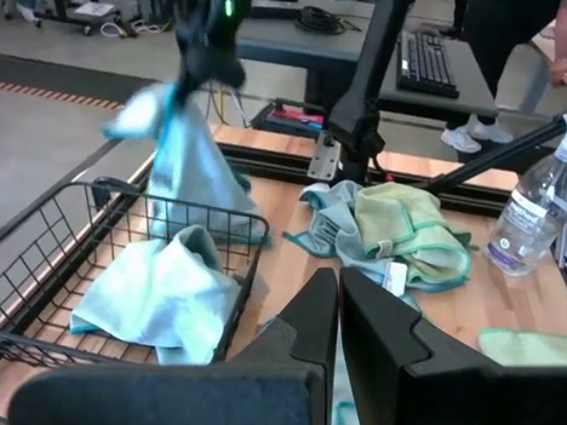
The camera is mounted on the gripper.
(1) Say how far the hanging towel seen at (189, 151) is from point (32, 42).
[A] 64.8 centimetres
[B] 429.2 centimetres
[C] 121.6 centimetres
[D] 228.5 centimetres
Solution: [B] 429.2 centimetres
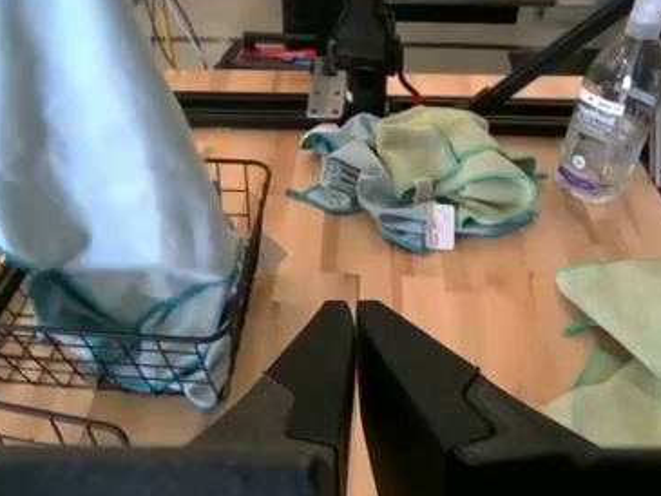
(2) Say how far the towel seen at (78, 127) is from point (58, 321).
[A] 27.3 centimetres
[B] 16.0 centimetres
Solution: [B] 16.0 centimetres
